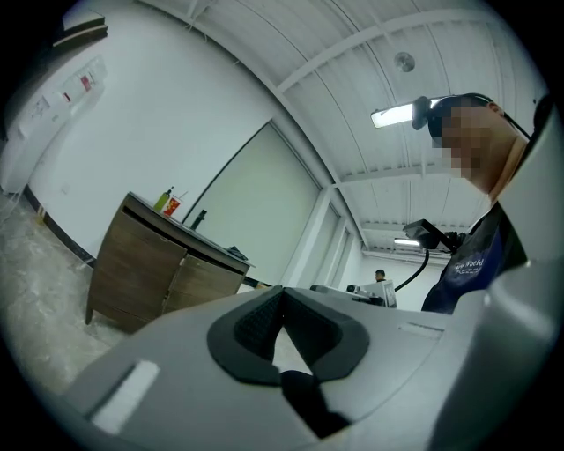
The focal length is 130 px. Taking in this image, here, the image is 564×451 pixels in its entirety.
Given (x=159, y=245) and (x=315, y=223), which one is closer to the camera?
(x=159, y=245)

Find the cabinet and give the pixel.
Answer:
[149, 273]

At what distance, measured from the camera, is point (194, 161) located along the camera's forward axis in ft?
3.33

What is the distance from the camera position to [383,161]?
1.80 m

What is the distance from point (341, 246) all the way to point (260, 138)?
3.18 metres

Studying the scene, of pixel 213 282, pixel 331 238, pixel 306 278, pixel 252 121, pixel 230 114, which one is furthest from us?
pixel 331 238

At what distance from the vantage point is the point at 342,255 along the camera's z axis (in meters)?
3.46

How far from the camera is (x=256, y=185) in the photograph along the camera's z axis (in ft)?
5.48

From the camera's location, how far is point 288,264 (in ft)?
6.83

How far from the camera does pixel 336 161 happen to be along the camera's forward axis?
2301 mm

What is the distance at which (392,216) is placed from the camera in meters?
2.73

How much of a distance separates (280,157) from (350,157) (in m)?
1.26

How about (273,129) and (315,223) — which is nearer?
(273,129)

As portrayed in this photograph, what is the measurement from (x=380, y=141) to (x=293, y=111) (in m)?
1.39

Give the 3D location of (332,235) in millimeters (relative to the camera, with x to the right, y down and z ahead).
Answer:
(1256, 300, 3092)

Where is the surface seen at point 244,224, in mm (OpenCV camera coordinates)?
(-440, 11, 1579)

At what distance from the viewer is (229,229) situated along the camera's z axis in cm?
145.4

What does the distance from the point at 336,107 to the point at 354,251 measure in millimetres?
3658
